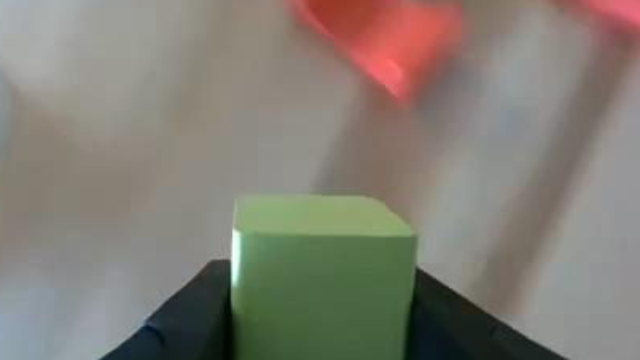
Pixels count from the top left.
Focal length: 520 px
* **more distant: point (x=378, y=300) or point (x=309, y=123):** point (x=309, y=123)
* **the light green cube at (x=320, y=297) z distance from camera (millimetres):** 82
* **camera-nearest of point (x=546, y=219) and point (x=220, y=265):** point (x=220, y=265)
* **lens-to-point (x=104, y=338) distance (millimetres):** 203
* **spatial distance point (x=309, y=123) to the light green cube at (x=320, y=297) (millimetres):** 137
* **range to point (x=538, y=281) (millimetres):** 200
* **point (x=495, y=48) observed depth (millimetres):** 213
